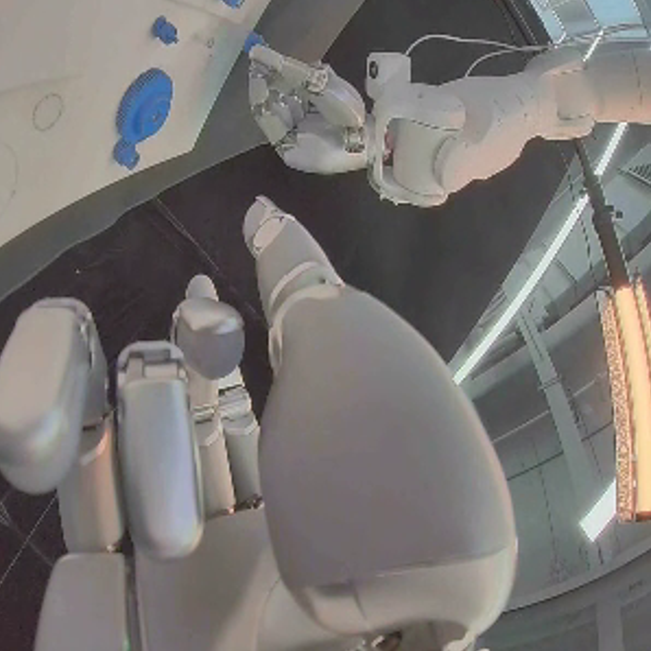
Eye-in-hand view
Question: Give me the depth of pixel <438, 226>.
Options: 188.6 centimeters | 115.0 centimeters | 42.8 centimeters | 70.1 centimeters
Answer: 115.0 centimeters

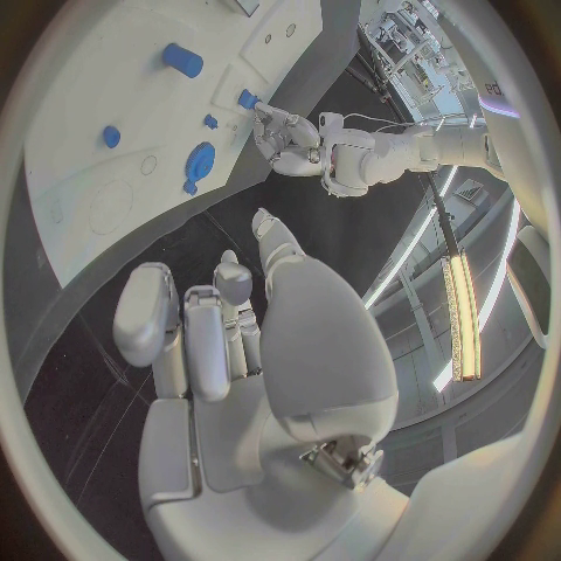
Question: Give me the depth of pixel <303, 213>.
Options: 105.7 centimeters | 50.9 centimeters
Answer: 105.7 centimeters

